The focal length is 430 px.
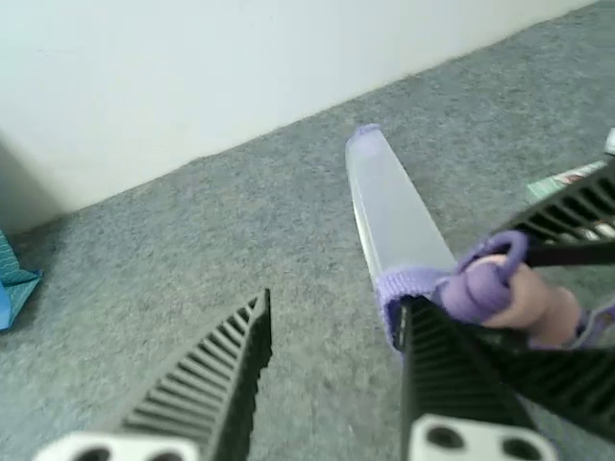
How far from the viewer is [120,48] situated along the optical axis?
42.4cm

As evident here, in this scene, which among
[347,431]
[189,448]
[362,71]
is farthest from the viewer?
[362,71]

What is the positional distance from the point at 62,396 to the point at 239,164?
0.28 meters

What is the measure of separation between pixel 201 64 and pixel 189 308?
252 mm

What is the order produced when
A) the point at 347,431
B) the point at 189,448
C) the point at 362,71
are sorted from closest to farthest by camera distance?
the point at 189,448
the point at 347,431
the point at 362,71

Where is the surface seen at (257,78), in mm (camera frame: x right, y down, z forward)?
(-54, -168, 476)

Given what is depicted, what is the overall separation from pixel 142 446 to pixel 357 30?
1.557ft

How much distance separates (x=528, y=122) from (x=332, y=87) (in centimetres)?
21.1

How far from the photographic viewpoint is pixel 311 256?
1.243 feet

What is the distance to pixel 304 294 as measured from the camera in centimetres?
35.7

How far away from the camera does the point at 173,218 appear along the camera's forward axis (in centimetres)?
46.9

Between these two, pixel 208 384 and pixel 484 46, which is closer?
pixel 208 384

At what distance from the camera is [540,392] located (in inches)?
3.56

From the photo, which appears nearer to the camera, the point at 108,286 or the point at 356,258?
the point at 356,258

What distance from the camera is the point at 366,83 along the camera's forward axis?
507mm

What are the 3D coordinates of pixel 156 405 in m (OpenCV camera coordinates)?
(-0.029, 0.033, 0.083)

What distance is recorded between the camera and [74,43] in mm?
411

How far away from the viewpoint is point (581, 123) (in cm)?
38.6

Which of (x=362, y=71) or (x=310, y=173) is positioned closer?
(x=310, y=173)

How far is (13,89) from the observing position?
42.7 centimetres

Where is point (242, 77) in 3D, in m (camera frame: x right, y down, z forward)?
(-0.070, -0.168, 0.472)

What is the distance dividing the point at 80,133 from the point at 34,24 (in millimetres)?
114

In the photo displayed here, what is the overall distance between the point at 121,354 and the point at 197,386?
1.062 feet
